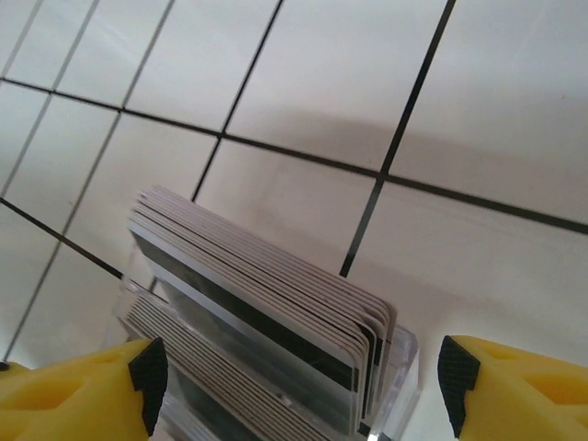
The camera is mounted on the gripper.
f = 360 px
the surface at (91,83) distance from viewpoint ... 285 mm
depth to the surface at (53,342) ... 229 mm
depth reading for the surface at (443,81) ... 162 mm
